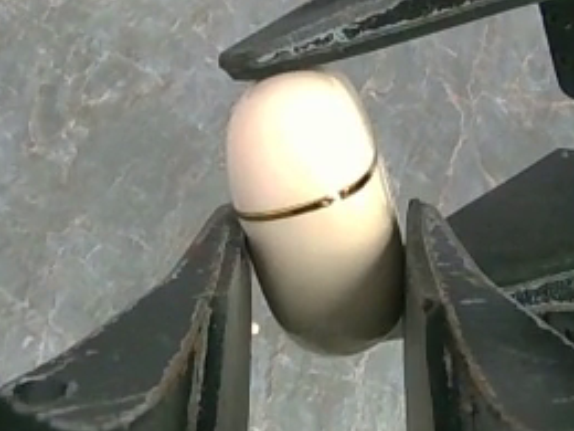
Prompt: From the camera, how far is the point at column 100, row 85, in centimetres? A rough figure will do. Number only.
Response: 41

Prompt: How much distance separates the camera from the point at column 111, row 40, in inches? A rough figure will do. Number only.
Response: 17

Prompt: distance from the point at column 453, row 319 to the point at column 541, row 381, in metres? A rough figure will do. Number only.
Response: 0.02

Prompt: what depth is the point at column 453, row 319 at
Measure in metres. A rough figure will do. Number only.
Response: 0.10

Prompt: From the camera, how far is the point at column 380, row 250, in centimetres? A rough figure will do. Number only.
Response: 13

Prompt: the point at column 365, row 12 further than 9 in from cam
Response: Nope.

